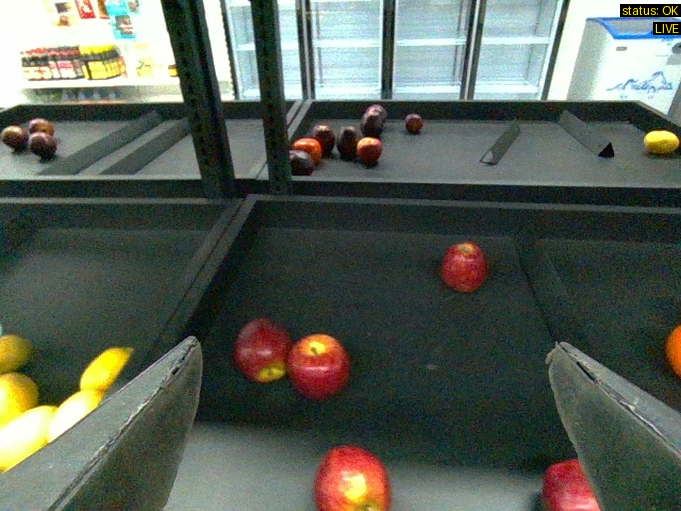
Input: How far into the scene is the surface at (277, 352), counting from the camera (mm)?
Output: Somewhere near 586mm.
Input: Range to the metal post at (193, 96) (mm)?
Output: Approximately 827mm.
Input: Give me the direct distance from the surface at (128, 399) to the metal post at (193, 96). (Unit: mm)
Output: Straight line: 865mm.
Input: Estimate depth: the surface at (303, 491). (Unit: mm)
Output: It's roughly 474mm from the lens.
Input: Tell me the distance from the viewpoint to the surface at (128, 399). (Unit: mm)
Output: It's roughly 76mm from the lens.
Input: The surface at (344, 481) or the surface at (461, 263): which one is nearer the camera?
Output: The surface at (344, 481) is the nearer one.
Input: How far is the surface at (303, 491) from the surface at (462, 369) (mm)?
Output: They're about 282mm apart.
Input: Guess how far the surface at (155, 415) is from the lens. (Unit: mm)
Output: It's 78mm away.
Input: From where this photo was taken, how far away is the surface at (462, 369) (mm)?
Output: 621mm.
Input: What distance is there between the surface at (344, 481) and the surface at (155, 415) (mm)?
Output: I get 390mm.
